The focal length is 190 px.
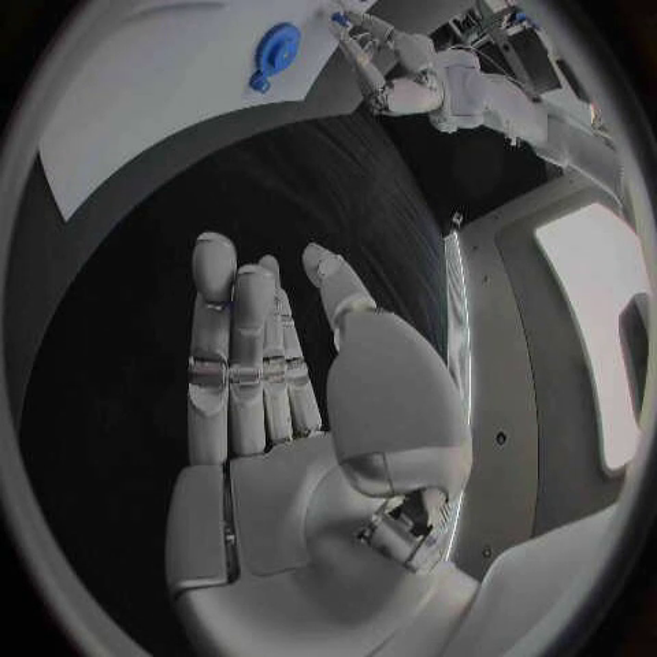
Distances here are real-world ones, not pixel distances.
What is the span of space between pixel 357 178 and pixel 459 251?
2068 millimetres

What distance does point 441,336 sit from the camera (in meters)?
1.658

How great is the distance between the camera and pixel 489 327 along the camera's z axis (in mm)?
1440

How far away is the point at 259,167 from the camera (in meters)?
0.694

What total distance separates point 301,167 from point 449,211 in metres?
2.643

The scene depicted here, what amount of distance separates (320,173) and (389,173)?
1.105 meters

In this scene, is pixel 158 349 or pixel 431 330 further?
pixel 431 330

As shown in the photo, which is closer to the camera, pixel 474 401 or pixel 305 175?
pixel 305 175

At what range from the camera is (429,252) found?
187.0cm

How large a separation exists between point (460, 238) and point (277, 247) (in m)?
2.945

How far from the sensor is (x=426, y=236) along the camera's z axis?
1934mm

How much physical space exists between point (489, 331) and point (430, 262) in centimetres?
89.0

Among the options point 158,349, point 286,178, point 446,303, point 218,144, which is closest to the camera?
point 218,144

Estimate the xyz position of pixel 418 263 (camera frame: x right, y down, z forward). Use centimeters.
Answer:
(89.4, -48.4, 156.5)

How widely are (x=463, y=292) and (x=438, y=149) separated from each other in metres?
1.557

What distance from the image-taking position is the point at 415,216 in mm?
1799

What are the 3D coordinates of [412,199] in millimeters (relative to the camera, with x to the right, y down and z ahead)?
(1089, -1256, 1887)

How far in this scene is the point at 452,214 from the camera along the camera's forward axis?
7.463ft

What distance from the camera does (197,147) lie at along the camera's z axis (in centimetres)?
16.3

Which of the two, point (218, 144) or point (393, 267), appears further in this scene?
point (393, 267)

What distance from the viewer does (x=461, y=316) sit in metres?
1.832

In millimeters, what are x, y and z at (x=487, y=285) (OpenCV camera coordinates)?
(1892, -389, 1596)

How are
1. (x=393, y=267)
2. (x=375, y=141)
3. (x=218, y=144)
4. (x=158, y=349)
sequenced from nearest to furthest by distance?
(x=218, y=144) < (x=158, y=349) < (x=393, y=267) < (x=375, y=141)
